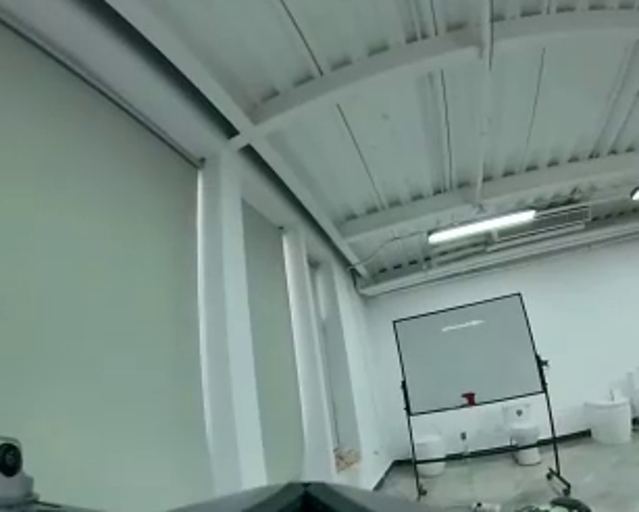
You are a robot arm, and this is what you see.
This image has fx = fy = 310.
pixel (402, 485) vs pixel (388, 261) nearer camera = pixel (402, 485)
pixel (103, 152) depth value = 1.29 m
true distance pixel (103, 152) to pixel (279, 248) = 1.65 m
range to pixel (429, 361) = 2.70 m
